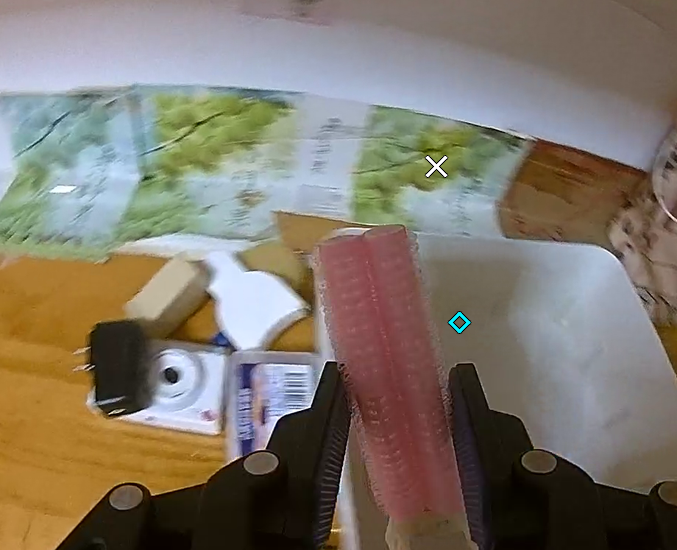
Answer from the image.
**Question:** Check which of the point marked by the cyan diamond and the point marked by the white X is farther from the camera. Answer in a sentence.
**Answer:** When the point marked by the cyan diamond and the point marked by the white X are compared by camera distance, the farther is the point marked by the white X.

